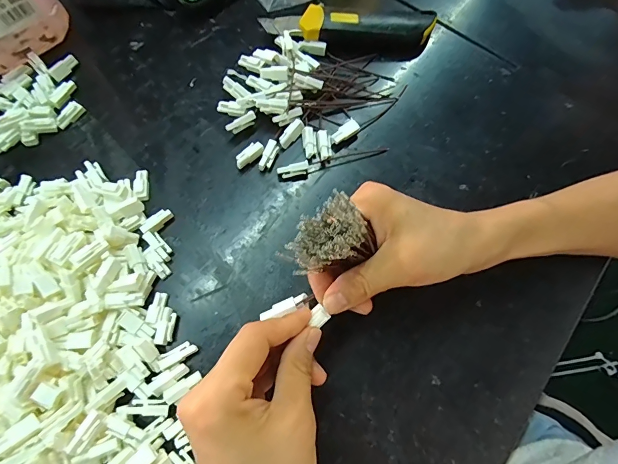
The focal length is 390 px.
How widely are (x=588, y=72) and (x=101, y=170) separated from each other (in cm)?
44.9

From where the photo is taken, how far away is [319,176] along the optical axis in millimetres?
321

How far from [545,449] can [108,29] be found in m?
0.569

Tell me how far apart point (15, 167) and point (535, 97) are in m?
0.451

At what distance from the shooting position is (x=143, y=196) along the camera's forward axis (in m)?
0.303

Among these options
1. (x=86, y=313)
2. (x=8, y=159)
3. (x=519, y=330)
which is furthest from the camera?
(x=8, y=159)

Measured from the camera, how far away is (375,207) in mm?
230

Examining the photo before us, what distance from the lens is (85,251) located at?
26.5 centimetres

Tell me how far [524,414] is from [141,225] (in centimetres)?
29.9

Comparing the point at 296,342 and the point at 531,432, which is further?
the point at 531,432

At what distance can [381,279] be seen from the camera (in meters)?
0.228

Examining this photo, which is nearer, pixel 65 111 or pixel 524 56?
pixel 65 111

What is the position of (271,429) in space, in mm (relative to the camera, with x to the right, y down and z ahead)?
(-18, 95, 189)

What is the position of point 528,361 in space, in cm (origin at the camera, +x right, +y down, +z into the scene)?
(15.4, 9.1, 27.5)

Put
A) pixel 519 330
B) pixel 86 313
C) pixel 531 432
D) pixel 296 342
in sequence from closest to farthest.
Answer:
pixel 296 342 → pixel 86 313 → pixel 519 330 → pixel 531 432

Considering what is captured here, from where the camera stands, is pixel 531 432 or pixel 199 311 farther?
pixel 531 432

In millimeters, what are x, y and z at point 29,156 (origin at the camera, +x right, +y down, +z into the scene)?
(-229, -62, 322)

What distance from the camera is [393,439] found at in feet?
0.834

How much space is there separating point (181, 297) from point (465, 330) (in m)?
0.205

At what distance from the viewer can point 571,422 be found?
0.509 meters

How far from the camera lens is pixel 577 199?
260 millimetres

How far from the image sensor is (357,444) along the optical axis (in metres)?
0.252

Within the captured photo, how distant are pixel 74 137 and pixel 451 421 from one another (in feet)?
1.192
